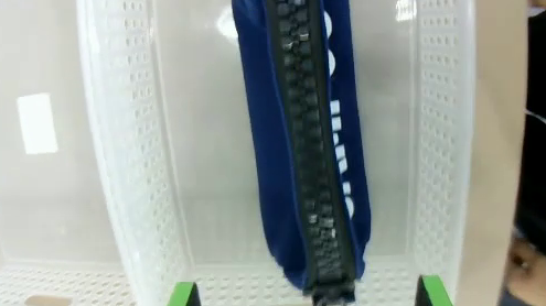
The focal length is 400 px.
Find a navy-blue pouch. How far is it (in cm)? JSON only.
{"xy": [303, 109], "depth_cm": 18.3}
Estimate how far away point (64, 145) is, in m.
0.288
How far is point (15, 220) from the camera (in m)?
0.312
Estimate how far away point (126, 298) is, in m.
0.284
